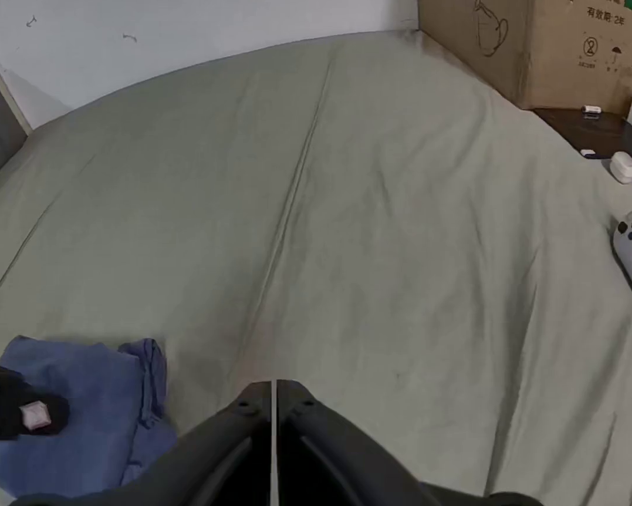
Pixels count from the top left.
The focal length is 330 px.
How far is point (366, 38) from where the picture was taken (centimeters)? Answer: 83.9
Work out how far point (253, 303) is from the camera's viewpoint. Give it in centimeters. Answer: 31.4
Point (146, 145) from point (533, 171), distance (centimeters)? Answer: 66.4
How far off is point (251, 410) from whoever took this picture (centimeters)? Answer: 9.0
